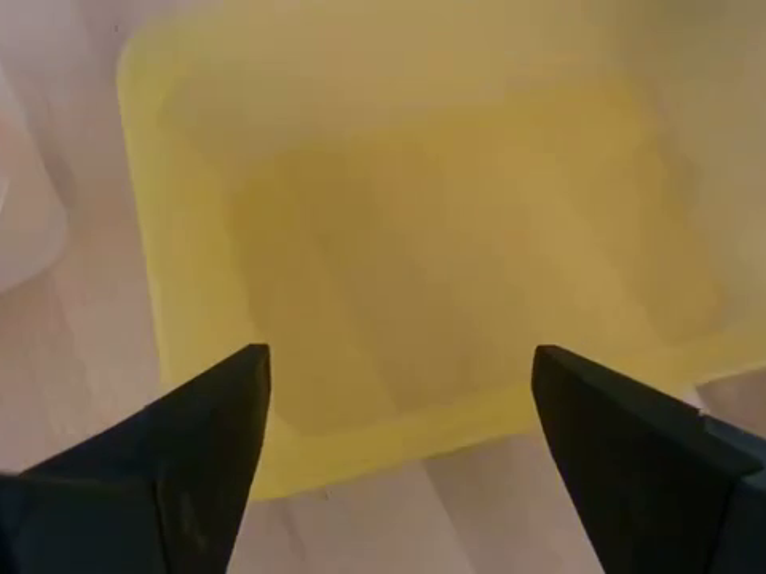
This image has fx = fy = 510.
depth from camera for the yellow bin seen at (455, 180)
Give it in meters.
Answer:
Approx. 0.201 m
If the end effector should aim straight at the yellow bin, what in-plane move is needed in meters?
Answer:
Right 0.032 m, then up 0.024 m
